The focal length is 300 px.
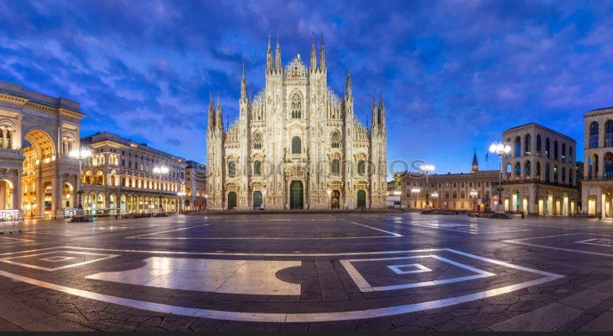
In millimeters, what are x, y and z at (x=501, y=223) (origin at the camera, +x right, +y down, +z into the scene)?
(17897, 5126, 27063)

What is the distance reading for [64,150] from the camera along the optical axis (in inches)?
1898

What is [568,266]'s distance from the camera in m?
8.43

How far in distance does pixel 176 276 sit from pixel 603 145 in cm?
6423

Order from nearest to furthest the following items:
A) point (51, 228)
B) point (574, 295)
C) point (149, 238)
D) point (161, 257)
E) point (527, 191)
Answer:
1. point (574, 295)
2. point (161, 257)
3. point (149, 238)
4. point (51, 228)
5. point (527, 191)

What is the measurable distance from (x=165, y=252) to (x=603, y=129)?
64006 millimetres

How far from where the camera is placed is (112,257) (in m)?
10.1

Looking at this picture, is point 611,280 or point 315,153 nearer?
point 611,280

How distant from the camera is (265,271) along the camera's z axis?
7.88 m

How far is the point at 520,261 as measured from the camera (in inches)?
366

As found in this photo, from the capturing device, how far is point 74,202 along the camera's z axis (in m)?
51.8

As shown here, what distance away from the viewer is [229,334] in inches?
158

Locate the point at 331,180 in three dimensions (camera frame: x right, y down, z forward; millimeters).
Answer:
(4970, 2478, 57866)

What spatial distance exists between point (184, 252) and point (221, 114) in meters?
52.5

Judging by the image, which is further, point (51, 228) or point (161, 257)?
point (51, 228)

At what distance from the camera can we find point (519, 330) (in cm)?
423

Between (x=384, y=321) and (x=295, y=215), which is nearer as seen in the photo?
(x=384, y=321)

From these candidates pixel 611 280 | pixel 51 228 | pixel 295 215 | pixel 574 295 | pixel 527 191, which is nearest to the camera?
pixel 574 295

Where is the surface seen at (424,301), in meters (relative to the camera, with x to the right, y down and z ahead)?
(2.19, 2.48, 5.46)

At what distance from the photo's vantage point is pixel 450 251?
436 inches

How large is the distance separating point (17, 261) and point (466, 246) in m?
16.3

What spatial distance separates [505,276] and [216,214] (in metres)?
45.4

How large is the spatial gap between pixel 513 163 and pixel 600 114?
1450 centimetres
